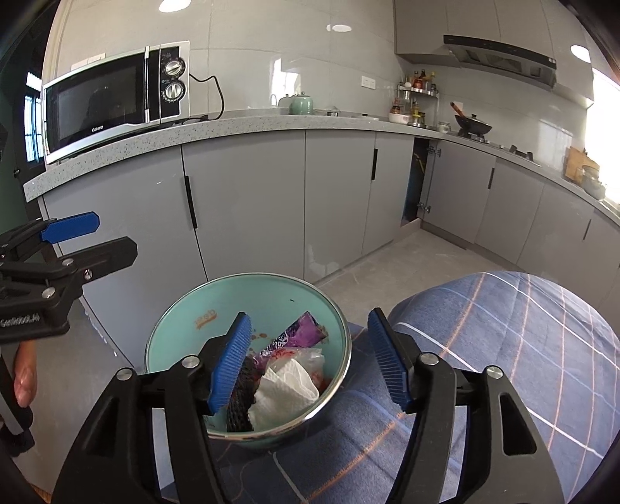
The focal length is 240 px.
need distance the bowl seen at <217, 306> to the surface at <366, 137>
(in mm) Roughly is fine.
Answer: 880 mm
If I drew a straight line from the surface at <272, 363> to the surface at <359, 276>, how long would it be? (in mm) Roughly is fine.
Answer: 1067 mm
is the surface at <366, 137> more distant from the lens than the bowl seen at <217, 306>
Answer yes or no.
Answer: Yes
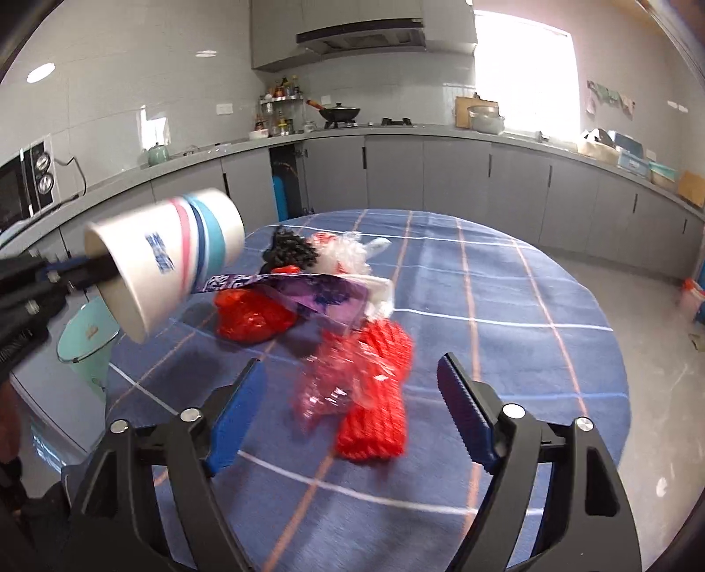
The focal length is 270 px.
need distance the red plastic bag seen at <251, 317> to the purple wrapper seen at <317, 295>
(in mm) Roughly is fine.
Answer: 70 mm
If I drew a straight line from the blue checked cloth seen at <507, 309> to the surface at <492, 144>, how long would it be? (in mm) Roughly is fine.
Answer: 1575 mm
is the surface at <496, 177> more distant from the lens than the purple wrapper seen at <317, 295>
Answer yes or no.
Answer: Yes
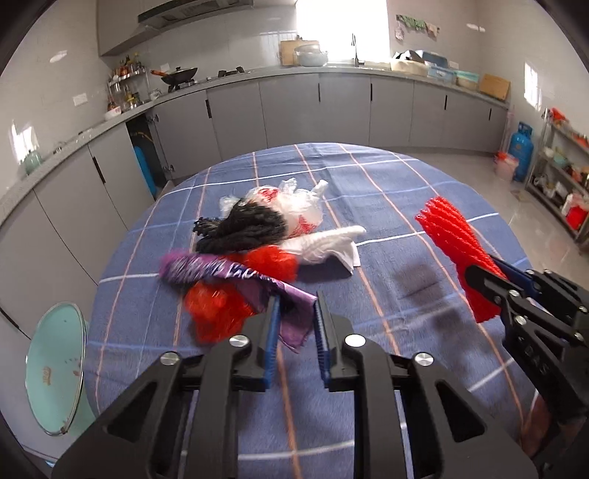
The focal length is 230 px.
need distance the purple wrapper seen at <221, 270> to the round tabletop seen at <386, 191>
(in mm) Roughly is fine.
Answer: 266 mm
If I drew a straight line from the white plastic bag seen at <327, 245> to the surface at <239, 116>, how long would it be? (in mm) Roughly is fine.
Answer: 1621 mm
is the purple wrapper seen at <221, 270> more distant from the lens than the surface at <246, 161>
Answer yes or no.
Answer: No
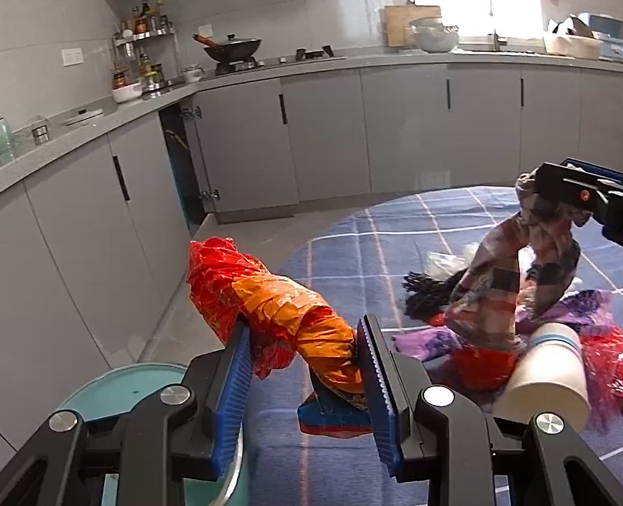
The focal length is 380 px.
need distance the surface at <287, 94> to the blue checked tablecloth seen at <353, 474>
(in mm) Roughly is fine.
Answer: 1737 mm
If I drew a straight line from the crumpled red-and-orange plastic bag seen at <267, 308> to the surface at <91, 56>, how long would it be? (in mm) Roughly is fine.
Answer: 2175 mm
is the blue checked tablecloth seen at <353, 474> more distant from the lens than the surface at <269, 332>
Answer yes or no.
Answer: Yes
